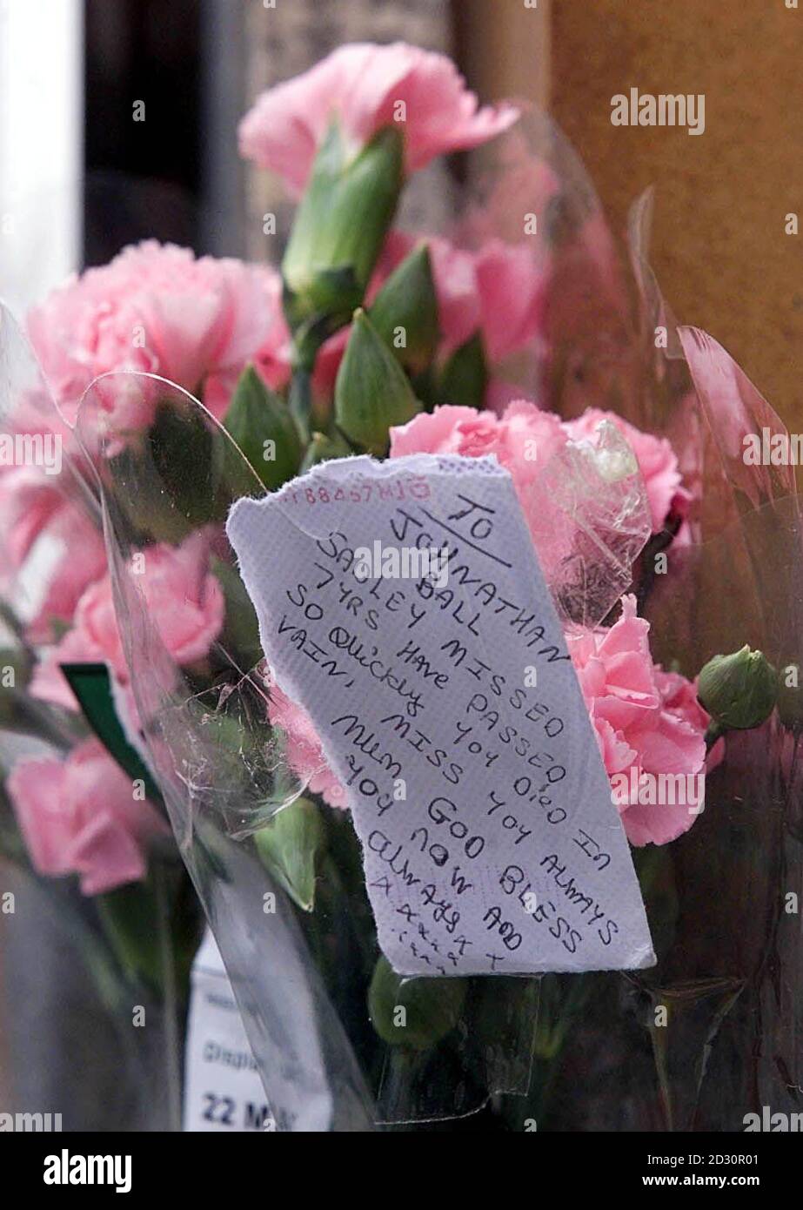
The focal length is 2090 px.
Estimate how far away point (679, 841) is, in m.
0.439
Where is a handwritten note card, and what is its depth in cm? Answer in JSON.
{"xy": [445, 715], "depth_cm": 41.7}
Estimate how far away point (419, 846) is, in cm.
42.1
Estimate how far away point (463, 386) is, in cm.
53.4
